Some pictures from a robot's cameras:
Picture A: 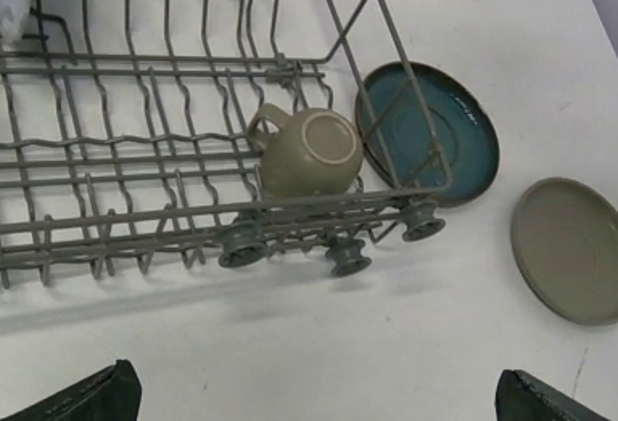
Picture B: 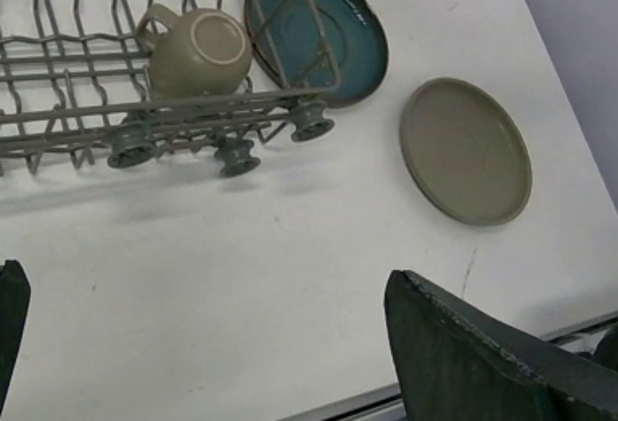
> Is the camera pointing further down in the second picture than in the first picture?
Yes
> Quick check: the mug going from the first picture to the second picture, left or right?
Left
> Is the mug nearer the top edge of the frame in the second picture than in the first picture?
Yes
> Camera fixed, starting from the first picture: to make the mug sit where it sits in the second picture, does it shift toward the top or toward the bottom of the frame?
Toward the top
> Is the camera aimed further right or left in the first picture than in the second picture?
Left
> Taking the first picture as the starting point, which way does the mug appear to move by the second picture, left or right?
Left
